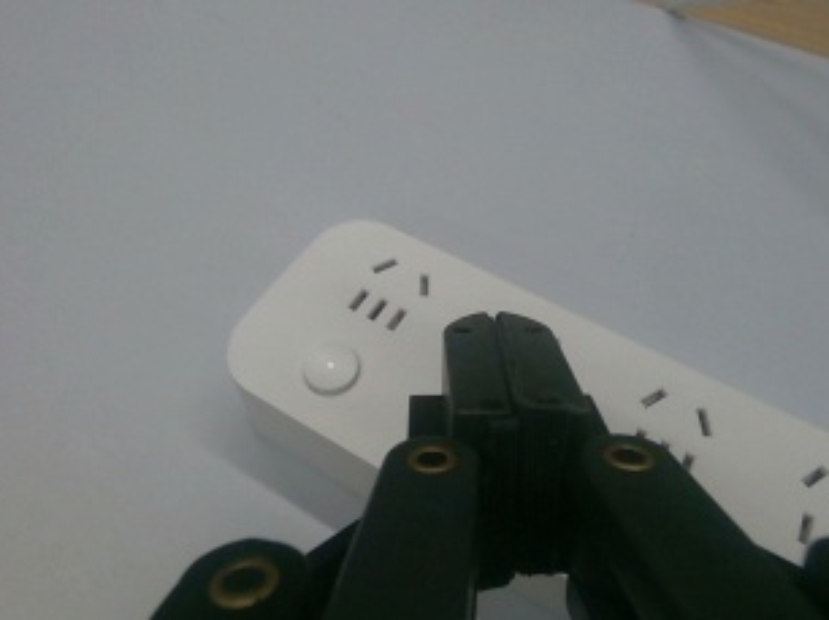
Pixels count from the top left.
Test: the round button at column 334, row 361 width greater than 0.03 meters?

nope

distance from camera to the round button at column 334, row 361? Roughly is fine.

approximately 16 centimeters

